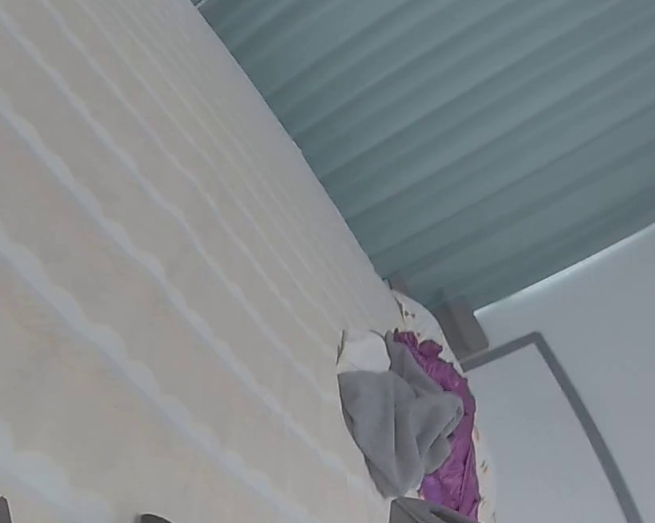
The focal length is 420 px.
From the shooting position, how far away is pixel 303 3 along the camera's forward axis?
52.65 inches

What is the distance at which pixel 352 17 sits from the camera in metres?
1.368

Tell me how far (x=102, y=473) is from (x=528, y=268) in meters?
2.006

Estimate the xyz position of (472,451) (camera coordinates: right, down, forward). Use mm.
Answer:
(265, 316, 685)

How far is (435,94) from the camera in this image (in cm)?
150.7

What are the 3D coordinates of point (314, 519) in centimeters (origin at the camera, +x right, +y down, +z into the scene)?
(-0.1, 19.6, 28.8)

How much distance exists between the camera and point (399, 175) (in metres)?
1.654

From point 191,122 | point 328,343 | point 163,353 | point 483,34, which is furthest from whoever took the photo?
point 483,34

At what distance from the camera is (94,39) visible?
0.339m

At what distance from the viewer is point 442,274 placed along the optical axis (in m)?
1.892

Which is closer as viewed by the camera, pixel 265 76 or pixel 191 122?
pixel 191 122

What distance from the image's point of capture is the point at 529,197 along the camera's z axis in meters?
1.710

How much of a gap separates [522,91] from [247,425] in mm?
1642

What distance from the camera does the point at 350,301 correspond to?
0.778 meters

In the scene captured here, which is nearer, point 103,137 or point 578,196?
point 103,137

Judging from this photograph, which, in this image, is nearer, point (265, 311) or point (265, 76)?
point (265, 311)

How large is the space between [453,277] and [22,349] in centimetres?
189.9

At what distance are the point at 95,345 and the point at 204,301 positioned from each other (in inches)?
4.77

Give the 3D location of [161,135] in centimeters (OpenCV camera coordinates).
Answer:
(-15.0, -12.3, 36.5)

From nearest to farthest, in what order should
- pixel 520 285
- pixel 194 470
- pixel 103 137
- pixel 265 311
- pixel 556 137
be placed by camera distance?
pixel 194 470 → pixel 103 137 → pixel 265 311 → pixel 556 137 → pixel 520 285

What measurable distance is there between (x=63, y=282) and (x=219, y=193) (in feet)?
0.892

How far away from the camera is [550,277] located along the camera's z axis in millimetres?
1873

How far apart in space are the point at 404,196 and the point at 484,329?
0.664 m
